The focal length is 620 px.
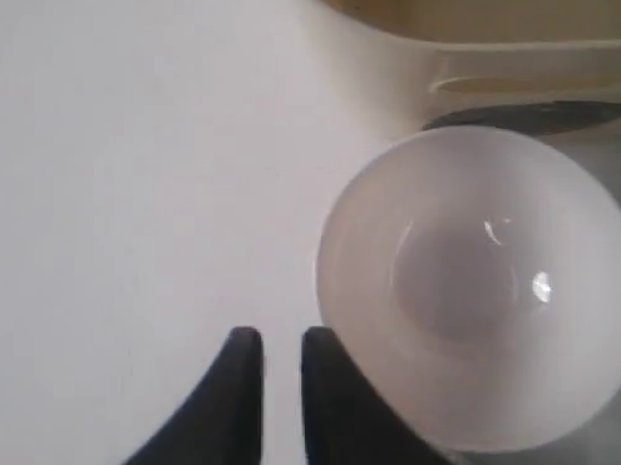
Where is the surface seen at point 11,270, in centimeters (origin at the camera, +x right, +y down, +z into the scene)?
(-14.6, 1.8, 29.6)

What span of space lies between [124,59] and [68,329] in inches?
5.39

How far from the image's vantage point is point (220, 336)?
28.4 cm

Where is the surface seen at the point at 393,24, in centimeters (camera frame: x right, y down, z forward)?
(3.9, -9.9, 29.3)

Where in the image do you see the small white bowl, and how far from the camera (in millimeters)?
(482, 286), 277 millimeters

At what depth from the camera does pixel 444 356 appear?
10.81 inches

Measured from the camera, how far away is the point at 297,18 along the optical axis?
30.3 cm

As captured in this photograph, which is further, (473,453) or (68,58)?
(68,58)

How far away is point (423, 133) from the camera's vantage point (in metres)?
0.265

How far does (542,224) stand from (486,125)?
0.059 metres

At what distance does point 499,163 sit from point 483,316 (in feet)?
0.220

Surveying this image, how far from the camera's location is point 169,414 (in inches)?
11.04

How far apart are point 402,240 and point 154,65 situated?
150 millimetres

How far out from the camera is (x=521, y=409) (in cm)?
24.9

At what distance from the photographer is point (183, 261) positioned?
0.952ft

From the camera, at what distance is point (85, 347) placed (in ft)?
0.944
